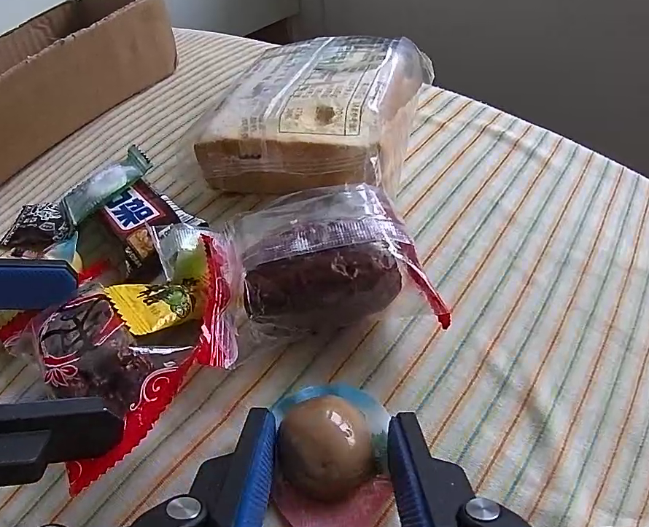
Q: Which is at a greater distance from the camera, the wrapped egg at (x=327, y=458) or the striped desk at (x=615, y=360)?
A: striped desk
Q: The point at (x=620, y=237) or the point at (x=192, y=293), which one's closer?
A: point at (x=192, y=293)
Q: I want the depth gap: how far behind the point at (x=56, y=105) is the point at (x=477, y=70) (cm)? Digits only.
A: 36.7
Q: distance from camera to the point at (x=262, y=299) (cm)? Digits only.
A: 13.0
